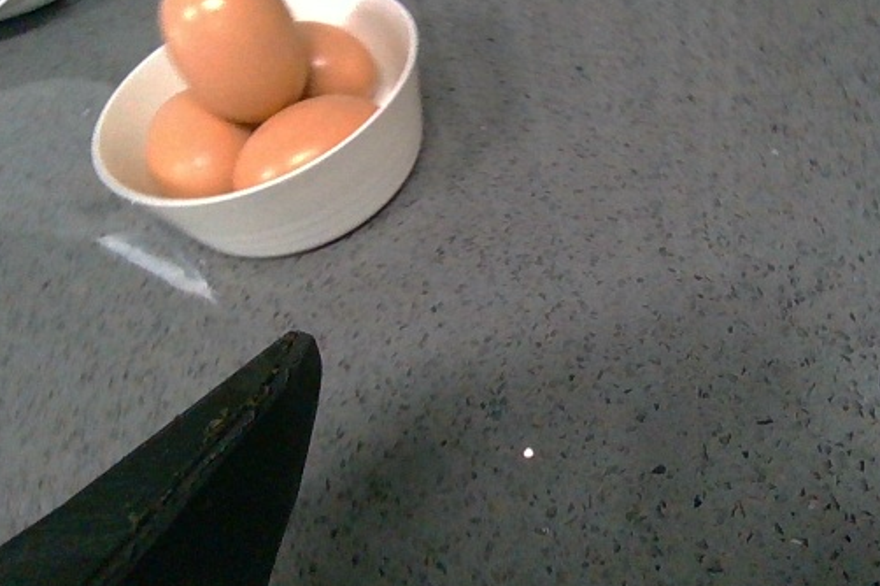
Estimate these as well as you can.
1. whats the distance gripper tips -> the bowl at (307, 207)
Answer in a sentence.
The gap is 15.1 centimetres.
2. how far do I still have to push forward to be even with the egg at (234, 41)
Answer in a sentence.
That'd be 14.3 centimetres.
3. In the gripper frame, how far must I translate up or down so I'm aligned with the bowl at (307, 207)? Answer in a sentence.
Shift 4.8 centimetres down.
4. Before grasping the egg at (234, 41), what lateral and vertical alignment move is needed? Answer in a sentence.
Adjust 10.4 centimetres left and 0.0 centimetres up.
